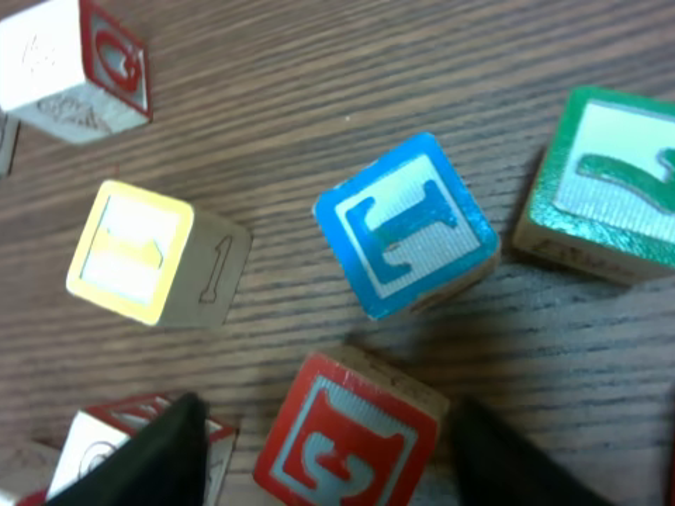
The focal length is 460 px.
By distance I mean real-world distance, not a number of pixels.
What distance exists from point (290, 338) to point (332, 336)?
0.040 ft

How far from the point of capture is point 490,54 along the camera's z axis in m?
0.125

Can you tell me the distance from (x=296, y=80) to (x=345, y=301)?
0.230 feet

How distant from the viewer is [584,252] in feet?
0.301

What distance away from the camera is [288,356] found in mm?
127

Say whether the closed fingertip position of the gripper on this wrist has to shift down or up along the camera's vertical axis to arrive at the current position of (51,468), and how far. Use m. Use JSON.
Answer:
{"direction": "down", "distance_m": 0.026}

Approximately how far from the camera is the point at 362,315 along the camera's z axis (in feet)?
0.405

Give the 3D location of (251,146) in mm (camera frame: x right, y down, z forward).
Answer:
(-27, -33, 141)

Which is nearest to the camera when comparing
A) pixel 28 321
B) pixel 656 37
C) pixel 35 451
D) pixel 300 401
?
pixel 300 401

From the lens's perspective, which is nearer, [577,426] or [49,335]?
[577,426]

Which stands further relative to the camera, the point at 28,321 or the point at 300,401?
the point at 28,321

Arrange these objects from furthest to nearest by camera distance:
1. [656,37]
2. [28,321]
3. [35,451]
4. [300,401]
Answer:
[28,321] > [35,451] > [656,37] > [300,401]

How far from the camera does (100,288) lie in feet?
0.367

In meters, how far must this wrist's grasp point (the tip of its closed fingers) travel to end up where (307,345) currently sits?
0.034

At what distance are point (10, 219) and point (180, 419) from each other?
0.132 m

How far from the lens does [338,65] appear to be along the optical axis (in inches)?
5.42

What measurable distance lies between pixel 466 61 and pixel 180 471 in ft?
0.395

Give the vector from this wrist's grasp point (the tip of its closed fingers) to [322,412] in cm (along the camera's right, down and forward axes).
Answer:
(-0.3, -0.3, -0.4)

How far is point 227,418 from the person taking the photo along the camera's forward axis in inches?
5.10

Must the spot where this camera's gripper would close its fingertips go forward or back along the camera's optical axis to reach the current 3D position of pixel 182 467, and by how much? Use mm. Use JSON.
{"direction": "back", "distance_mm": 24}

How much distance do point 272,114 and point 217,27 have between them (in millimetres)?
40

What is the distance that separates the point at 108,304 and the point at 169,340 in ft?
0.104

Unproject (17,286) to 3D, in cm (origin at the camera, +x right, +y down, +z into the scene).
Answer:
(-11.1, 1.2, 15.9)

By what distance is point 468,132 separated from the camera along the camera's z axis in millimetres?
124

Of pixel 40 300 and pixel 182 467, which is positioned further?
pixel 40 300

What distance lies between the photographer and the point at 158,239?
10.9cm

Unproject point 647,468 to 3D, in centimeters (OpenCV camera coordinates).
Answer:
(6.9, 4.8, 10.0)
